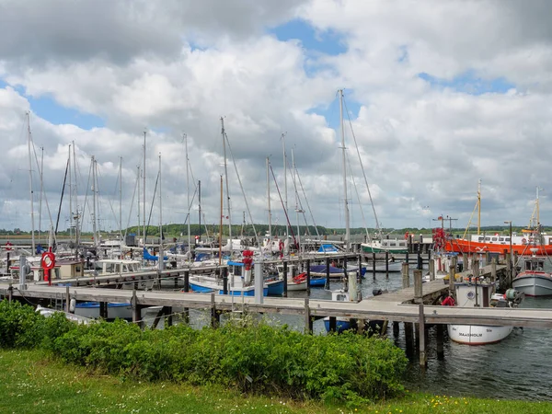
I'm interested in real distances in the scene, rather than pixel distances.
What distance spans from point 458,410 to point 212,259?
53.6m

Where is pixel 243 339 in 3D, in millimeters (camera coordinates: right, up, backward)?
(-885, -3601, -13422)

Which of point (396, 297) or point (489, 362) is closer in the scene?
point (489, 362)

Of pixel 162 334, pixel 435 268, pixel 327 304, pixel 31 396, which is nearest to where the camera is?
pixel 31 396

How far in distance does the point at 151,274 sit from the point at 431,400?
38120 mm

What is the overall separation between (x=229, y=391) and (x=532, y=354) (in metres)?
17.7

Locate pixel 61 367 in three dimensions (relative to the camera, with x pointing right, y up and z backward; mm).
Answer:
(-6330, -4730, -14602)

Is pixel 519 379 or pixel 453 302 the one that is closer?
pixel 519 379

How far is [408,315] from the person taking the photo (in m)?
20.1

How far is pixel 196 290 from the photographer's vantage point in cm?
4675

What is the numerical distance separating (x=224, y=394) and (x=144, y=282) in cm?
3772

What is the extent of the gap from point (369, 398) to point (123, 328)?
7.60 m

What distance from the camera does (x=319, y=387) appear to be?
468 inches

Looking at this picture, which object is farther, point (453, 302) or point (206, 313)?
point (453, 302)

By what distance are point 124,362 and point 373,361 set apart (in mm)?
6690

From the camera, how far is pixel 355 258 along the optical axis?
235 feet

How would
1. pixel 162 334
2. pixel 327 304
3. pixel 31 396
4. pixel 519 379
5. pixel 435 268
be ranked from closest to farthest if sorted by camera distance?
1. pixel 31 396
2. pixel 162 334
3. pixel 519 379
4. pixel 327 304
5. pixel 435 268

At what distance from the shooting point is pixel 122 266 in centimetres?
5012

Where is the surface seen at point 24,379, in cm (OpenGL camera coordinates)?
(-684, -469, -1347)

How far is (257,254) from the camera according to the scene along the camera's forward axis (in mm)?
67688

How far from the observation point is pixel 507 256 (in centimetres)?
5556

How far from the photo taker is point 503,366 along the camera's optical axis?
71.2ft

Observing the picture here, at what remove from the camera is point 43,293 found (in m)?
31.0
